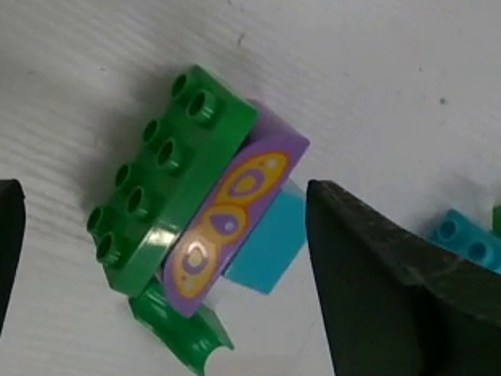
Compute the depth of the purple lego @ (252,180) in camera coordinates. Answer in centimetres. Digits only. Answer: 17.4
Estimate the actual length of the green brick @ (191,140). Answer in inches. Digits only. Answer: 2.4
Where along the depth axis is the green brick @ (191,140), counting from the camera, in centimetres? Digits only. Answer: 17.1
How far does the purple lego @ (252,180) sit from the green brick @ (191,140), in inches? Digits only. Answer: 0.8
